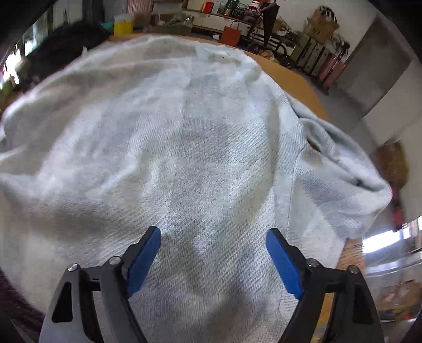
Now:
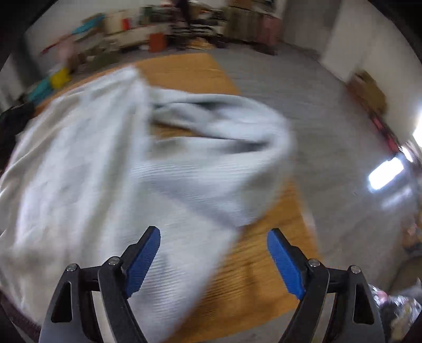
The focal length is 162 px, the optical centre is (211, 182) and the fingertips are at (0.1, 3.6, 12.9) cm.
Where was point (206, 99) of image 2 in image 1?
[332, 130]
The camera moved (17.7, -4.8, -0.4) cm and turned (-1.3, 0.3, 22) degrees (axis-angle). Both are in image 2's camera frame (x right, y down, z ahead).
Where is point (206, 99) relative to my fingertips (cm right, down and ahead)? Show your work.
In image 1: (332, 130)
Lens distortion: too large to triangulate
Depth by eye ≈ 22.9 cm
Right of the camera ≈ -0.8 cm
Down from the camera ≈ -12.9 cm
From the fingertips = (right, down, depth) − fingertips = (-0.8, -12.9, 22.9) − (0.1, 3.6, 12.9) = (-0.9, -16.5, 10.0) cm
Is that point where the fingertips would close? no
